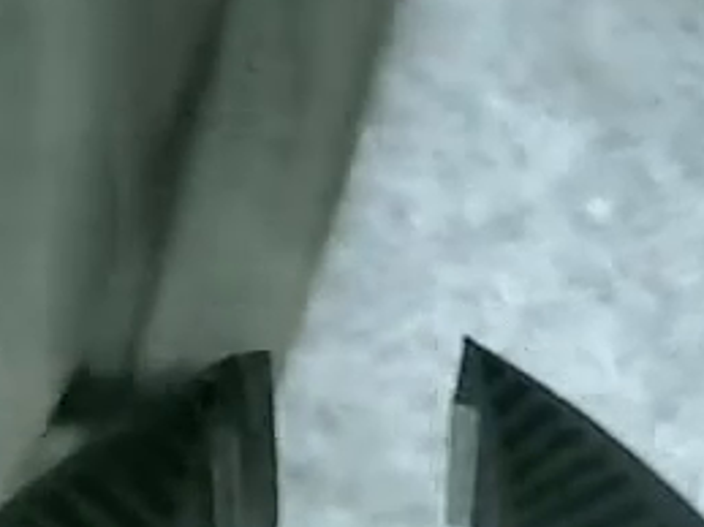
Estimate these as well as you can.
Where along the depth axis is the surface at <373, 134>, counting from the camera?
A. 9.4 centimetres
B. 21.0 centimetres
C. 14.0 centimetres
C
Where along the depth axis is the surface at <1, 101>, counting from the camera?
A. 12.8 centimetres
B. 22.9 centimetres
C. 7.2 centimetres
A
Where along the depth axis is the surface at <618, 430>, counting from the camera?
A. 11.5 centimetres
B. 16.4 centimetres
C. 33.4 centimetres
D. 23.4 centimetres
B
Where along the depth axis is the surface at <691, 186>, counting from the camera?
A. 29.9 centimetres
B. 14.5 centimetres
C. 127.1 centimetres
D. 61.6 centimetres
B
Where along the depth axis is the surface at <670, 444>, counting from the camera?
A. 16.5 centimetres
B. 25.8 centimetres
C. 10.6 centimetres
A
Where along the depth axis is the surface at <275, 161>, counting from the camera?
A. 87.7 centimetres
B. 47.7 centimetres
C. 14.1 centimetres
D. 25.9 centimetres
C
